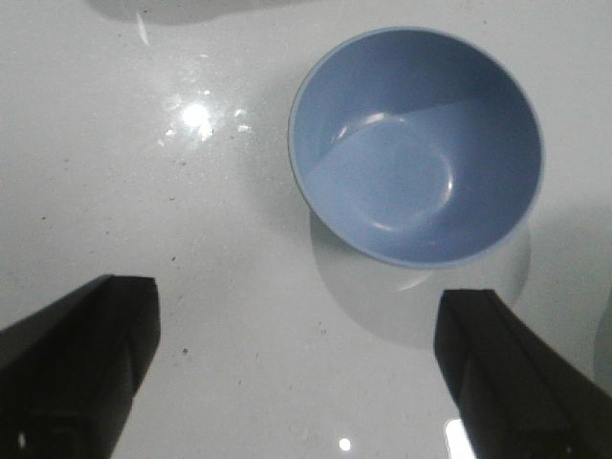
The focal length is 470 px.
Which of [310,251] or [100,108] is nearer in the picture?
[310,251]

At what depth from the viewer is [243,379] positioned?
260 mm

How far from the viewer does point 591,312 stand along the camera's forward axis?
0.278 meters

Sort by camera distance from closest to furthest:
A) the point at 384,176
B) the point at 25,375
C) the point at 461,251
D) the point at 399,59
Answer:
the point at 25,375 < the point at 461,251 < the point at 399,59 < the point at 384,176

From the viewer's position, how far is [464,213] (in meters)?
0.276

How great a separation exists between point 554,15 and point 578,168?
119 mm

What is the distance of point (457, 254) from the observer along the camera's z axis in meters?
0.238

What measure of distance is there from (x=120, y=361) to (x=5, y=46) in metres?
0.315

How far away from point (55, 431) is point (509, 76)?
264mm

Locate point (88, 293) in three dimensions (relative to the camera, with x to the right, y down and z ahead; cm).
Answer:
(-4.3, 1.7, 9.3)

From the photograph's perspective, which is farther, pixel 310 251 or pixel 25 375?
pixel 310 251

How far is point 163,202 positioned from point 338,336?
0.434 ft

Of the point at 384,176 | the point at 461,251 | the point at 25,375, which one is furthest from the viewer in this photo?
the point at 384,176

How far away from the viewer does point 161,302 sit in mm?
269

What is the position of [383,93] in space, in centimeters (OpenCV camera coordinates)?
(4.8, -7.2, 29.3)

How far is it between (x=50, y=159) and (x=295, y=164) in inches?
6.39

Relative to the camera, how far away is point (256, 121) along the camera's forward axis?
1.004 ft

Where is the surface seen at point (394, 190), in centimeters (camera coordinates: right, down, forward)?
(5.5, -1.1, 29.6)

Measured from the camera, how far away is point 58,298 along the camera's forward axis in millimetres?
262

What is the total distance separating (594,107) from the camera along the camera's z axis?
1.052 feet

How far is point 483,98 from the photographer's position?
0.275 metres

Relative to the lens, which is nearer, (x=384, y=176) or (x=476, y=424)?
(x=476, y=424)

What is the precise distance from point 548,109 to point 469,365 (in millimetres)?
283
